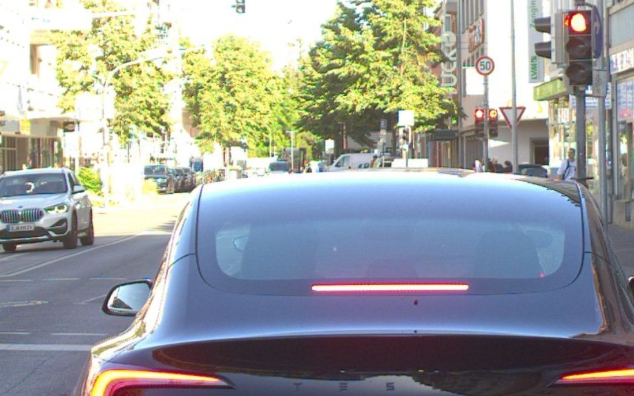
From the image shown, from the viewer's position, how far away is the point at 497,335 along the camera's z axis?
5.79 meters

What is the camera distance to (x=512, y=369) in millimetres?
5680

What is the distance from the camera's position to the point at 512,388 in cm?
572

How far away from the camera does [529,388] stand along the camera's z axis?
573cm
